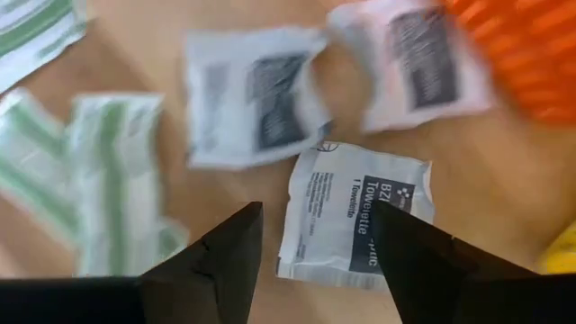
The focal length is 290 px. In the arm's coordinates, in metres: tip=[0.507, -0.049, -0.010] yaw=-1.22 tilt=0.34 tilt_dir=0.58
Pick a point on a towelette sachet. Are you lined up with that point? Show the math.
Towelette sachet: pixel (355, 216)
Spot straight below the gripper: (321, 211)
Gap right in the image: about 0.012 m
Gap up in the image: about 0.000 m
Image right, in the arm's axes = (cos(yaw), sin(yaw)) = (cos(-1.22), sin(-1.22)) = (0.344, -0.939)
Image up, in the arm's axes = (-sin(yaw), cos(yaw)) = (0.939, 0.344)
Move = gap right * image right + gap up * image up = 0.012 * (0.344, -0.939) + 0.000 * (0.939, 0.344) = (0.004, -0.011) m
Target = tip + move = (0.507, -0.049) + (0.004, -0.011) = (0.511, -0.060) m
Length of the move = sqrt(0.004^2 + (-0.011)^2) = 0.012 m
Lined up (within 0.02 m)? 0.012 < 0.02, so yes
